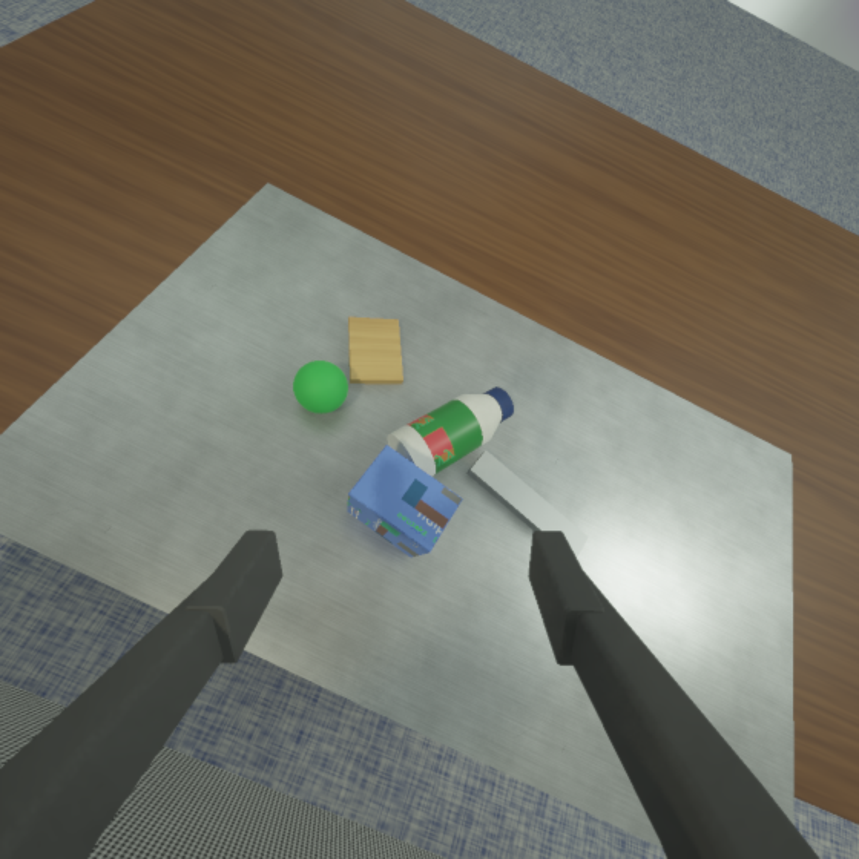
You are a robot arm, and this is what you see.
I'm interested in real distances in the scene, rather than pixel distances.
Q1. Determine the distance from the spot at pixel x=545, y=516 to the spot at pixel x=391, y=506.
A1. ~149 mm

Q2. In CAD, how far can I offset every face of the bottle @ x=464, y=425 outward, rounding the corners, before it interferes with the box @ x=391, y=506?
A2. ~5 mm

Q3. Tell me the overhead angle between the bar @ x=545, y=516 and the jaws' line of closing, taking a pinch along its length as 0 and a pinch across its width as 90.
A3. ~39 degrees

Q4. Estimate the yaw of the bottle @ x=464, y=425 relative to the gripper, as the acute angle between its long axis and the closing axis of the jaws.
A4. ~34 degrees

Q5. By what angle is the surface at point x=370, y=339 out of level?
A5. ~0 degrees

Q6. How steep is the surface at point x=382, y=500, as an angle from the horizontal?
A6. ~0 degrees

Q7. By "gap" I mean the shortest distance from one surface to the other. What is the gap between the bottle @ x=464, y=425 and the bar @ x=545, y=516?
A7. ~7 mm

